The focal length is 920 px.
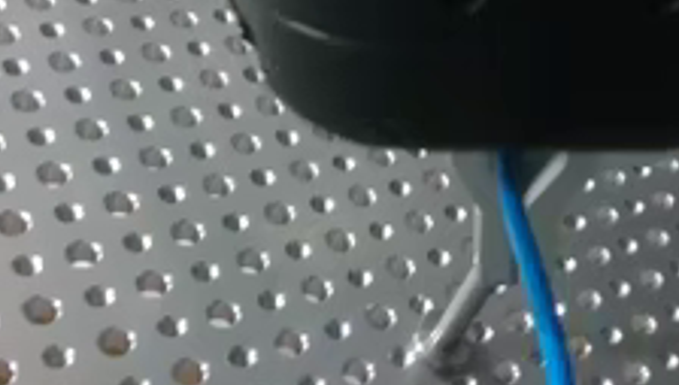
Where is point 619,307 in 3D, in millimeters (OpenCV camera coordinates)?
(91, 37, 291)

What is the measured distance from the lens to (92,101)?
0.959ft

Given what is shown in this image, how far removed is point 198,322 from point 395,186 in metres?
0.08

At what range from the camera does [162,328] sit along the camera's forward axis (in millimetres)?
253

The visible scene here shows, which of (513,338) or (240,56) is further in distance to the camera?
(240,56)

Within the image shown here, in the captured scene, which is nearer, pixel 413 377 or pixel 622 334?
pixel 413 377

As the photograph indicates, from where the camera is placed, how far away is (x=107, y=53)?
1.011ft

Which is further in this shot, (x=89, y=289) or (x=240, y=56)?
(x=240, y=56)

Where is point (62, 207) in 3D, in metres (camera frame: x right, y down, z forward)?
(-0.076, 0.004, 0.268)

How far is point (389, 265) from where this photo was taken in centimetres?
28.3

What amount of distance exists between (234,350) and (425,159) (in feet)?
0.32

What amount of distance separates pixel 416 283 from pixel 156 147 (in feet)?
0.29

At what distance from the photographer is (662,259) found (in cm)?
30.9

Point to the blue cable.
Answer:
[544, 328]

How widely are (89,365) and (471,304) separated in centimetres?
9.8

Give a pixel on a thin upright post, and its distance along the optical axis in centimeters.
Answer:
(465, 313), 24.7 centimeters

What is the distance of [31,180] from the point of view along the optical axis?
0.27 meters

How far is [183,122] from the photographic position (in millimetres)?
299

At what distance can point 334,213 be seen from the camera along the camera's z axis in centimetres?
28.7
